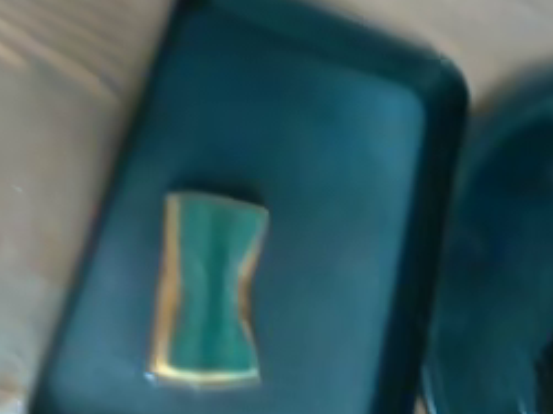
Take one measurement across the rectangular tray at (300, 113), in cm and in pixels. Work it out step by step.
Actual size ~ 19.1 cm
Opposite edges: (105, 207), (428, 304)
Size in pixels = sqrt((428 - 105)**2 + (304 - 207)**2) = 337 px
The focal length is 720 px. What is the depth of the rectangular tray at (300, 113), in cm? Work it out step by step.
Depth = focal length * actual size / size in pixels = 720 * 19.1 / 337 = 40.8 cm
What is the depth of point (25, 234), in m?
0.378
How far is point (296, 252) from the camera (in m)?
0.412
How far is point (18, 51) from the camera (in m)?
0.407
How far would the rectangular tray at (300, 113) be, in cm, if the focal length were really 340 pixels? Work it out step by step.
Depth = focal length * actual size / size in pixels = 340 * 19.1 / 337 = 19.3 cm
